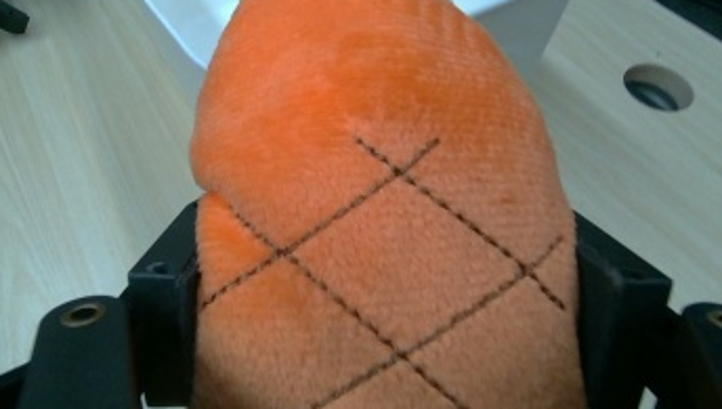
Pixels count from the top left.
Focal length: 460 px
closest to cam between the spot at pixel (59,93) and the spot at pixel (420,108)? spot at pixel (420,108)
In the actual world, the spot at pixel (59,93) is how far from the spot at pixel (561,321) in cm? 38.3
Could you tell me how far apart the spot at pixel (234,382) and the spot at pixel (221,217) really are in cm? 2.4
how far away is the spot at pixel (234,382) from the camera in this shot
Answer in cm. 6.6
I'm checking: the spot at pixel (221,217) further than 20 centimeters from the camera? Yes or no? no
